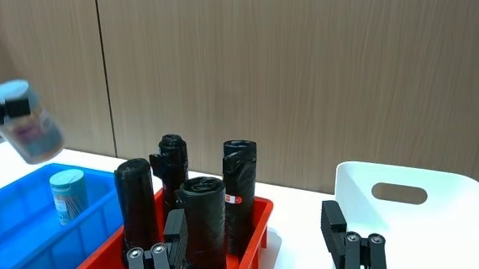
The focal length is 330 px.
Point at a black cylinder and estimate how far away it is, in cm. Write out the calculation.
Position in the image: (239, 152)
Endpoints: (239, 140), (239, 255)
Apparent size = 255 - 140 = 115 px
True size ≈ 16.3 cm
Distance = focal length × true size / apparent size = 330 × 16.3 / 115 = 46.8 cm
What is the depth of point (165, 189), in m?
0.471
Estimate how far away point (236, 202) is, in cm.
43.8
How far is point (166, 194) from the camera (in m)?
0.472
